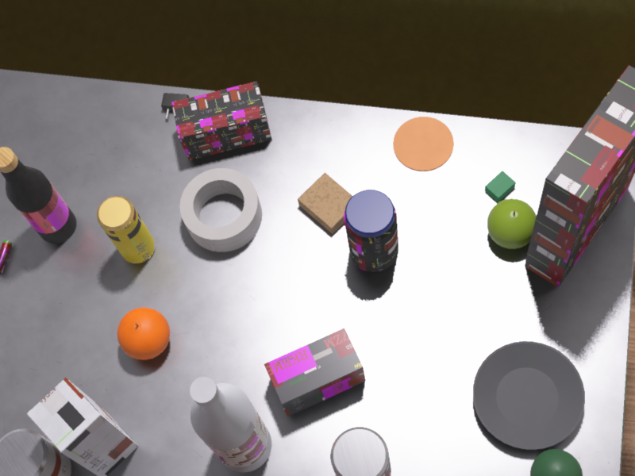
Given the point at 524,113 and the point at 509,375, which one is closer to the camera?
the point at 509,375

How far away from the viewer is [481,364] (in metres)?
1.46

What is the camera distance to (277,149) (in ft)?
5.40

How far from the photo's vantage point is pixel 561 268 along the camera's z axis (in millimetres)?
1455

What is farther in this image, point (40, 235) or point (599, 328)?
point (40, 235)

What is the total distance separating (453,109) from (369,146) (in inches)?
12.99

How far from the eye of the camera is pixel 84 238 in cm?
161.7

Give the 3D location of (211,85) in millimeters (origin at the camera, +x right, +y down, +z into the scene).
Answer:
(-196, -282, 1972)

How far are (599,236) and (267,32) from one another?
63.8 cm

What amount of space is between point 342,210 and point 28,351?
501mm

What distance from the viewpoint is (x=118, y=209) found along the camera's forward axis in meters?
1.48

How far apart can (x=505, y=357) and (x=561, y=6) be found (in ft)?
1.72

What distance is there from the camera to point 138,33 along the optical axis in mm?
1846

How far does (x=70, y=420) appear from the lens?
1.31 meters

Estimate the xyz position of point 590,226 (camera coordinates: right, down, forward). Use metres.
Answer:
(0.365, -0.015, 1.427)

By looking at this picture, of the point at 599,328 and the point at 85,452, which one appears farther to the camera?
the point at 599,328

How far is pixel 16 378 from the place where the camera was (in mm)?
1541
